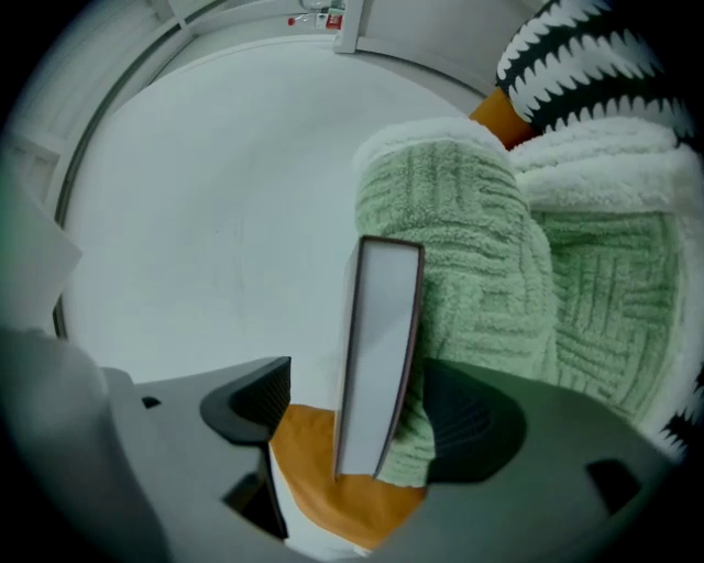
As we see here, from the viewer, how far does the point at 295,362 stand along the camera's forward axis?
30.2 centimetres

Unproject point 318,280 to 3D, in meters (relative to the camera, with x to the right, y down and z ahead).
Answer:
(-0.065, 0.008, 0.299)

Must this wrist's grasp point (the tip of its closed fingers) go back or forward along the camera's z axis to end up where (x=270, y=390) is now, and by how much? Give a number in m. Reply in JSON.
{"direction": "back", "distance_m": 0.048}

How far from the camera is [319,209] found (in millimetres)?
292

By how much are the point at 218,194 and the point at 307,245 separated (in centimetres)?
22.6

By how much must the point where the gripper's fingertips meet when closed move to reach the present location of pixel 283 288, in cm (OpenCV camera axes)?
(-12.3, -3.1, 18.6)

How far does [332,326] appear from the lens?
30.4cm

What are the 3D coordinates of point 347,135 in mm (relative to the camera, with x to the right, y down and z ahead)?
(-14, -297, 289)

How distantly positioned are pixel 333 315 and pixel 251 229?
226mm

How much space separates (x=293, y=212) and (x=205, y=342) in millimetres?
336

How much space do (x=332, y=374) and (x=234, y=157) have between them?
0.501 metres

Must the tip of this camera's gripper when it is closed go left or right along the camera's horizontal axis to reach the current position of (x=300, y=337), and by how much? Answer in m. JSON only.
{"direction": "left", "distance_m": 0.095}

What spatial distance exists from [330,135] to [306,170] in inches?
3.91

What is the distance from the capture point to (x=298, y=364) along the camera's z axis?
303mm

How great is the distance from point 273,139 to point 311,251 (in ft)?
0.861

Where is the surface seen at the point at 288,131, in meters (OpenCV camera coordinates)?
(-0.139, -0.309, 0.274)

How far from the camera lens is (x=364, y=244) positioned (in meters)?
0.073

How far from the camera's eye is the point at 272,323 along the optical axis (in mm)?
294

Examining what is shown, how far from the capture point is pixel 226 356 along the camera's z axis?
28.4cm

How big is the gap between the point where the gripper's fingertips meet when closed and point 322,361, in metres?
0.238

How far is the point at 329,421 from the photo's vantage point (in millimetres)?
225

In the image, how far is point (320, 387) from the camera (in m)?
0.310
